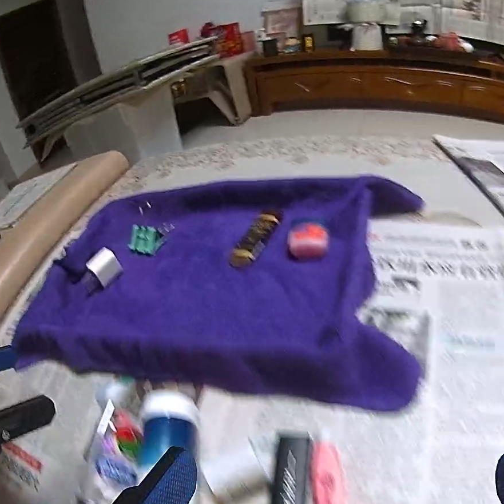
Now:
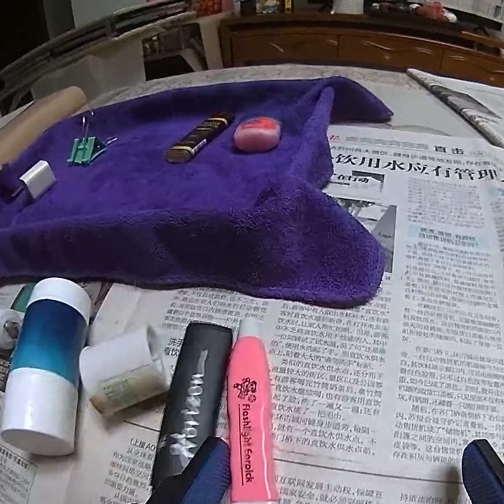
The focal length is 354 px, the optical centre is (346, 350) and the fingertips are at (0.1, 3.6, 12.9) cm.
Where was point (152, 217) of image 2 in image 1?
[241, 349]
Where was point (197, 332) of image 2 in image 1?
[287, 442]
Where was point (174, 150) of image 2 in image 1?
[235, 254]
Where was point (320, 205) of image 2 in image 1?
[372, 339]
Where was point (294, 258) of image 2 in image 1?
[353, 378]
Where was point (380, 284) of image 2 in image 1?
[417, 393]
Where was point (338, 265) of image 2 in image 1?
[387, 382]
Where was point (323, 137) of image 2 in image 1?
[367, 253]
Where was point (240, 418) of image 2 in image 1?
[324, 501]
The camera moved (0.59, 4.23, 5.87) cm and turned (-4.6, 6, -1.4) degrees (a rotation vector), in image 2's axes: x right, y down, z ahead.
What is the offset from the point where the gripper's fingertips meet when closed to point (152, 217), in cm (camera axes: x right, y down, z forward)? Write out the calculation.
In image 1: (241, 349)
Lens distortion: too large to triangulate
Estimated depth ≈ 13.5 cm
Right of the camera ≈ -8.8 cm
Down from the camera ≈ -6.1 cm
From the fingertips = (right, down, depth) - fingertips = (-8.8, -6.1, 13.5) - (0.1, 3.6, 12.9) = (-8.9, -9.7, 0.6) cm
Between the fingers? no
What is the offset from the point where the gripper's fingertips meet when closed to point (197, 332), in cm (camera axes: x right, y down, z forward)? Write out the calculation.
In image 1: (287, 442)
Lens distortion: too large to triangulate
Estimated depth ≈ 13.6 cm
Right of the camera ≈ -6.1 cm
Down from the camera ≈ -0.7 cm
From the fingertips = (right, down, depth) - fingertips = (-6.1, -0.7, 13.6) - (0.1, 3.6, 12.9) = (-6.2, -4.3, 0.7) cm
Between the fingers? no
